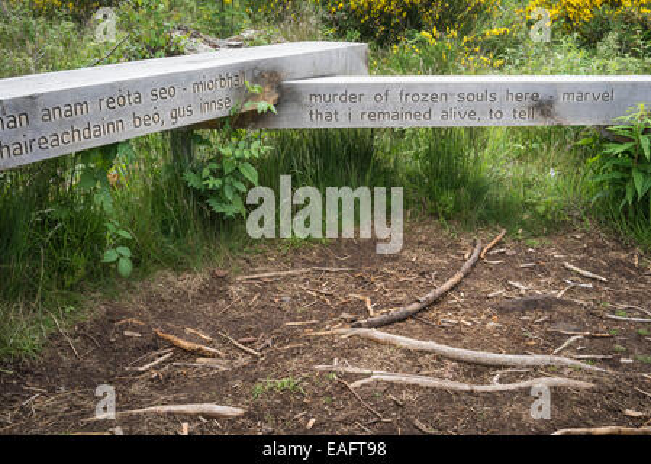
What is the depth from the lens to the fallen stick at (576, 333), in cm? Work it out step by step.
Edges: (548, 331), (613, 336)
Physical span across the line of sight: about 28.7 cm
Span in the image = sqrt((613 - 548)^2 + (336 - 331)^2) = 65 px
Focal length: about 690 px
Depth = focal length * physical span / span in the image = 690 * 28.7 / 65 = 304.7 cm
